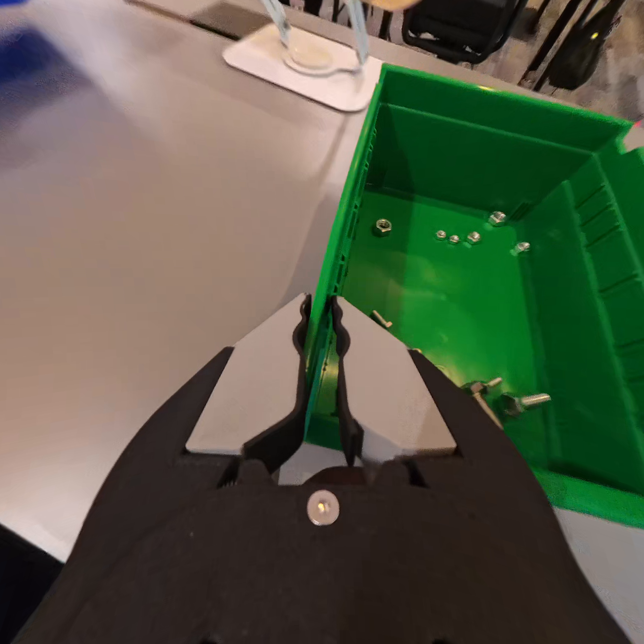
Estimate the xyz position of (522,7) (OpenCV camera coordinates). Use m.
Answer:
(0.964, -1.512, 1.299)

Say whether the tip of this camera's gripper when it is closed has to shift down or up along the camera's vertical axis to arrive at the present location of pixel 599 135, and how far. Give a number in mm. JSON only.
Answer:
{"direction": "up", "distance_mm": 140}

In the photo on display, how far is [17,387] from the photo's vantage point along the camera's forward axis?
18.7 centimetres

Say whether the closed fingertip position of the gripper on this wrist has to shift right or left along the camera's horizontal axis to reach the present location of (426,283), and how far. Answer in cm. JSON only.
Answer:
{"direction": "right", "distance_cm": 9.9}

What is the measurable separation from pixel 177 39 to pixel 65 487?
58.8cm

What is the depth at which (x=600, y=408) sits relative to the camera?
0.592ft

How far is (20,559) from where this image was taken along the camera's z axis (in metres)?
0.166

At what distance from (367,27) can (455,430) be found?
322.0 cm

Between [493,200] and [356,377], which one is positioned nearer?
[356,377]

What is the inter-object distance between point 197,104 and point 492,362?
0.449 m

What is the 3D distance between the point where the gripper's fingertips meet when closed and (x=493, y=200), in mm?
258

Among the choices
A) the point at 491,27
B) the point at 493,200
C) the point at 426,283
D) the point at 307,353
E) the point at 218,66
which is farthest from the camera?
the point at 491,27

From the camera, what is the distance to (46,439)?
0.576 feet

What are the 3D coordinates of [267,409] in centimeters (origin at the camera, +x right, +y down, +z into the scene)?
(-1.5, 2.3, 7.3)

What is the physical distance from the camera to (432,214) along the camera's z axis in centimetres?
29.4

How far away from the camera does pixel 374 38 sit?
1.576 ft

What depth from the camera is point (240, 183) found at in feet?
0.959

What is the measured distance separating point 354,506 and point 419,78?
11.80 inches

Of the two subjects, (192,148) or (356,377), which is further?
(192,148)

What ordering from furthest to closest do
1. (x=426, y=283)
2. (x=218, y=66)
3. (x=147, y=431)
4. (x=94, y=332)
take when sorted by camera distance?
(x=218, y=66)
(x=426, y=283)
(x=94, y=332)
(x=147, y=431)

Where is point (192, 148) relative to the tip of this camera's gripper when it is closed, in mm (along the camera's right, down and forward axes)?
(-148, -183, 156)

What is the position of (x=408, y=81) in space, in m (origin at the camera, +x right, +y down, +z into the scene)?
(0.072, -0.200, 0.225)

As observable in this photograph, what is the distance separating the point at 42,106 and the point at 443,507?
520mm

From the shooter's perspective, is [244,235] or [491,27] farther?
[491,27]

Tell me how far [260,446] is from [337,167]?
1.096ft

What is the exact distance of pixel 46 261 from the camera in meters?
0.230

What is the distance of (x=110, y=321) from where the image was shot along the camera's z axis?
0.699 ft
